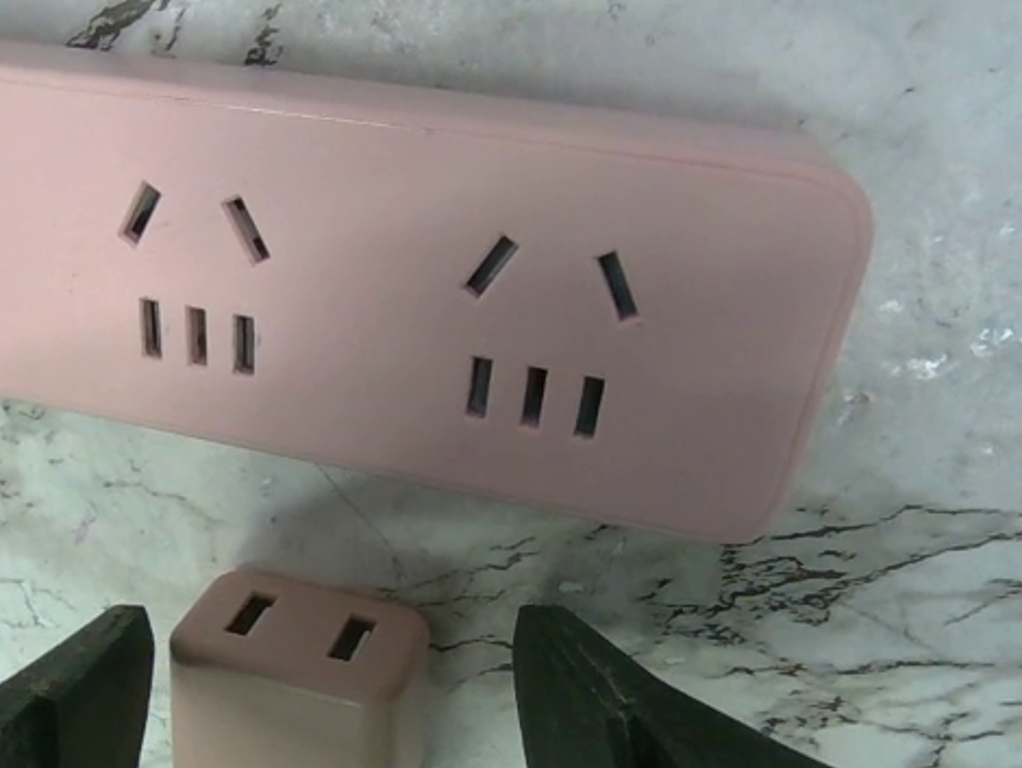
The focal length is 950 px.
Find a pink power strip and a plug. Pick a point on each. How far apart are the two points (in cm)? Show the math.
Pink power strip: pixel (477, 294), depth: about 10.4 cm
Plug: pixel (298, 653), depth: about 15.0 cm
Gap across the image: about 5.2 cm
Depth gap = 15.0 - 10.4 = 4.6 cm
Total distance = sqrt(gap across the image^2 + depth gap^2) = sqrt(5.2^2 + 4.6^2) = 6.9 cm
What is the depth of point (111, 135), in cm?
10.7
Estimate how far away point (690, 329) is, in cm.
9.9
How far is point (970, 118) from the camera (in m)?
0.105
